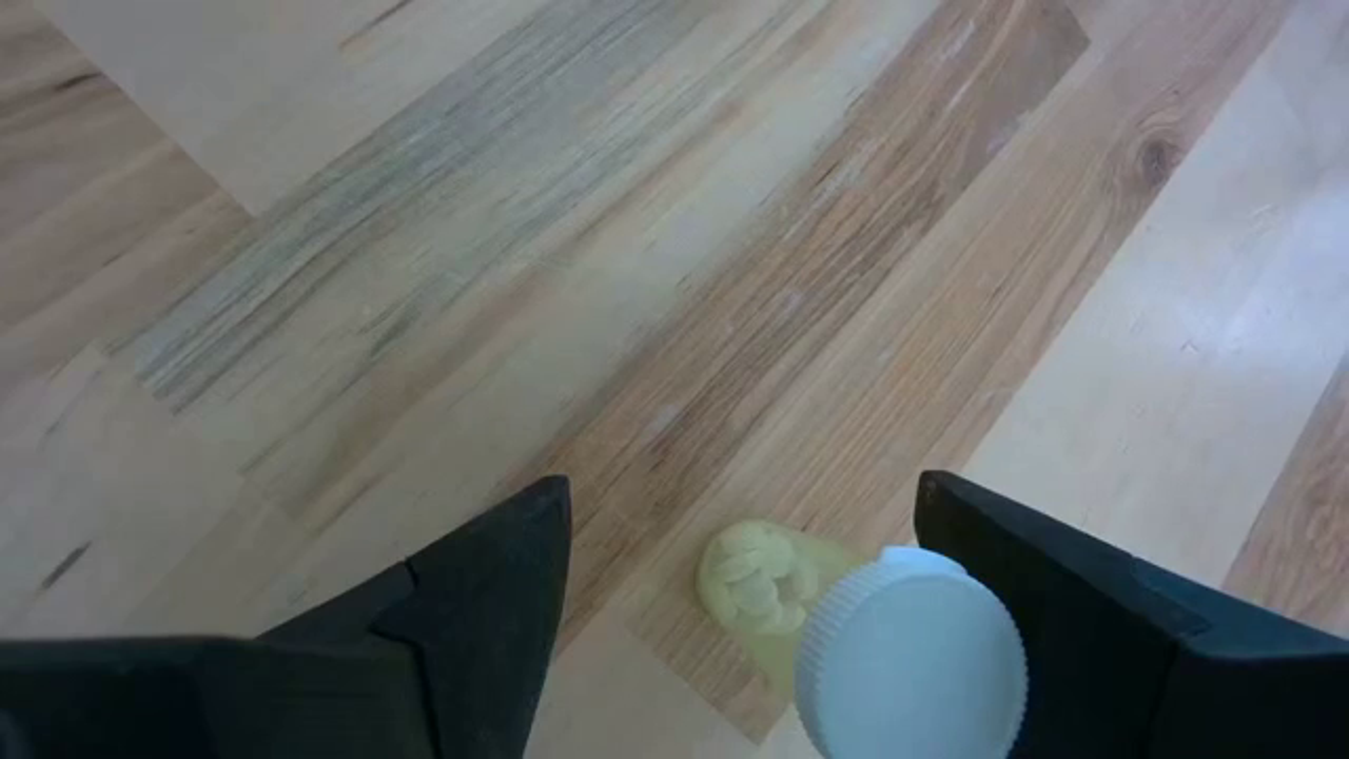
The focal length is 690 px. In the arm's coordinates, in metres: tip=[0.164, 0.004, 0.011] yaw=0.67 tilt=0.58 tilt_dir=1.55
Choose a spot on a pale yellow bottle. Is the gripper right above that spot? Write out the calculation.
Pale yellow bottle: pixel (907, 658)
Spot straight below the gripper: (687, 495)
Offset right in the image ≈ -0.004 m
Offset up in the image ≈ -0.012 m
Image right, in the arm's axes = (cos(yaw), sin(yaw)) = (cos(0.67), sin(0.67)) = (0.784, 0.621)
Image up, in the arm's axes = (-sin(yaw), cos(yaw)) = (-0.621, 0.784)
Move = offset right * image right + offset up * image up = -0.004 * (0.784, 0.621) + (-0.012) * (-0.621, 0.784) = (0.004, -0.012) m
Goal = tip + move = (0.164, 0.004) + (0.004, -0.012) = (0.168, -0.008) m
Distance to move = sqrt(0.004^2 + (-0.012)^2) = 0.013 m
Lined up (within 0.02 m)? 0.013 < 0.02, so yes
